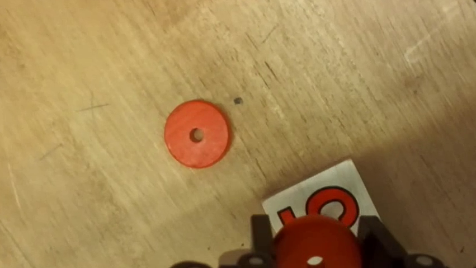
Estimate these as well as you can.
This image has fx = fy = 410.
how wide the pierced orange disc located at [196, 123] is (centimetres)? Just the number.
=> 3.6
